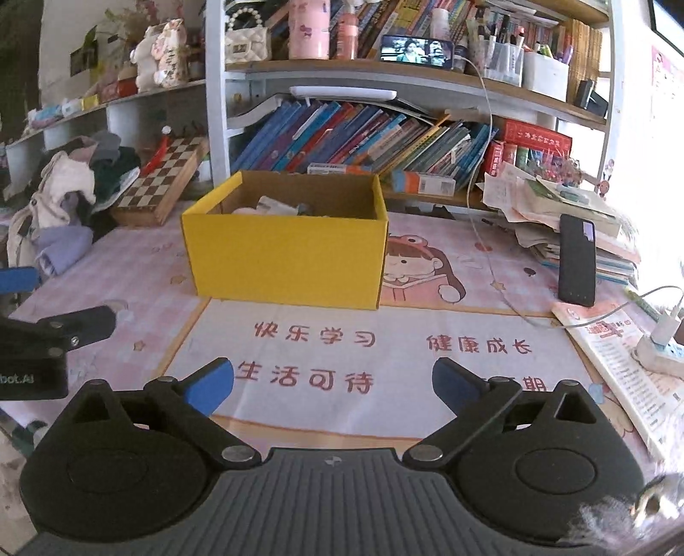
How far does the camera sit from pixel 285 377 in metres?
0.298

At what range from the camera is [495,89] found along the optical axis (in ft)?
1.675

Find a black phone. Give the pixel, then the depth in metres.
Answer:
(577, 265), 0.414 metres

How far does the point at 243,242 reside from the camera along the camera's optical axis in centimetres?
34.7

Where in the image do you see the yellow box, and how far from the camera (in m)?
(287, 261), 0.357 m

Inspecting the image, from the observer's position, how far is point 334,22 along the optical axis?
502mm

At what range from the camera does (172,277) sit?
0.439 m

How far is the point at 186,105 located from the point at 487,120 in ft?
3.026

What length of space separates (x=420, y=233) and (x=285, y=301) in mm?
325

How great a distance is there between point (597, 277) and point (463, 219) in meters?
0.340

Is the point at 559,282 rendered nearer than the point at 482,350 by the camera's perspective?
No

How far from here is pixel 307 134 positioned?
0.696 meters

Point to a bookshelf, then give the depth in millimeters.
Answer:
(364, 137), 683 millimeters

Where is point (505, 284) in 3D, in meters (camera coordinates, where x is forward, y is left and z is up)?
(0.449, -0.271, 0.001)

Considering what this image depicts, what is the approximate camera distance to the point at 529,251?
55.2 cm

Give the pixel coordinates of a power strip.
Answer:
(663, 351)

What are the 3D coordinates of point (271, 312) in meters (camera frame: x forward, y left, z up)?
(0.380, 0.073, -0.033)

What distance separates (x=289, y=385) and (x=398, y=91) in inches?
30.83

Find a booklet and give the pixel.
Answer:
[620, 368]

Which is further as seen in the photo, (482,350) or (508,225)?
(508,225)

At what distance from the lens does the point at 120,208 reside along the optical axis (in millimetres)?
576

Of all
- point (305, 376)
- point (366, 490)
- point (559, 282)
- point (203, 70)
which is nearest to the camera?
point (366, 490)
